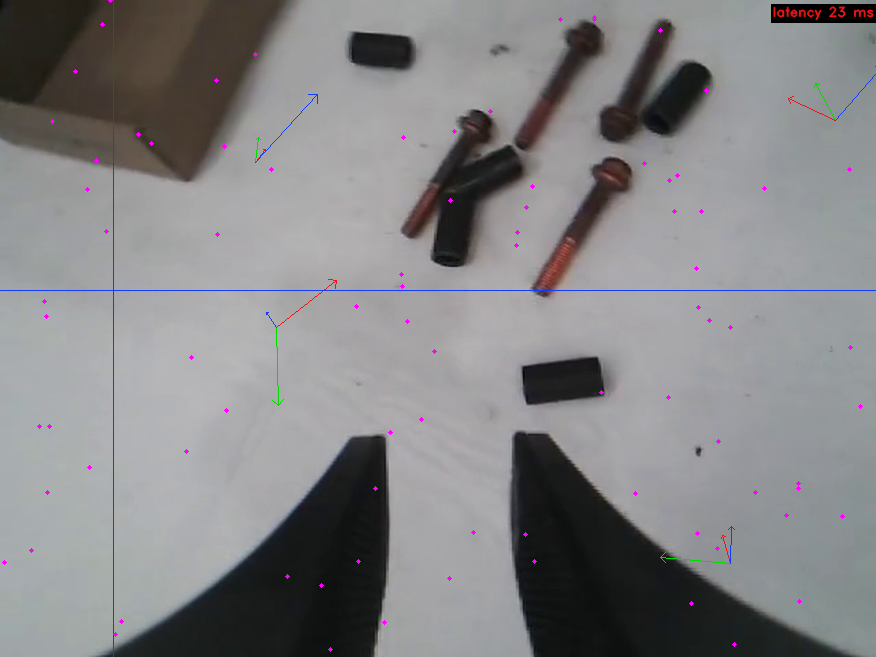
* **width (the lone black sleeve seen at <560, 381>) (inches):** 0.7
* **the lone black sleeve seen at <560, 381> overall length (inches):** 1.3
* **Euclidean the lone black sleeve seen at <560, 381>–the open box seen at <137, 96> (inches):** 12.5
